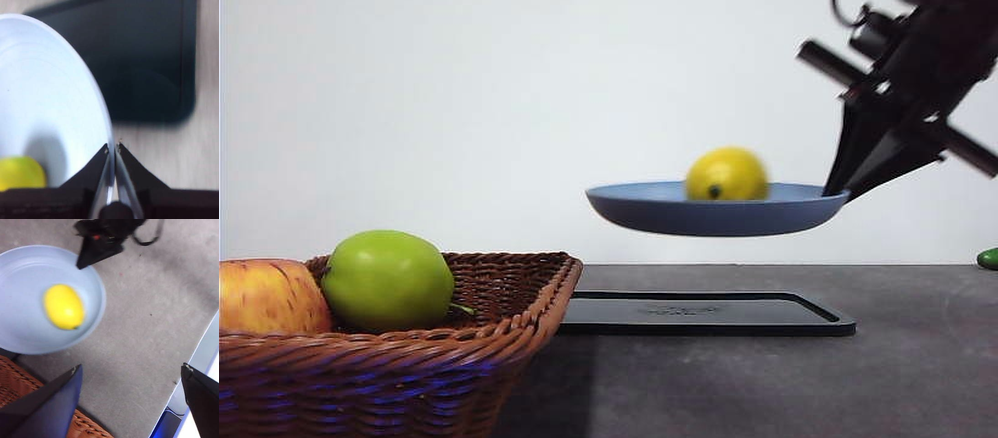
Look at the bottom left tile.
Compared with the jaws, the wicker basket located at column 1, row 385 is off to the left.
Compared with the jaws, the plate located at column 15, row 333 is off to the left.
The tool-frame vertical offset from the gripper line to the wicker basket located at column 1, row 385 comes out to 14.6 centimetres down.
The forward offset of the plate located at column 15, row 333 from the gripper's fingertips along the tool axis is 24.8 centimetres.
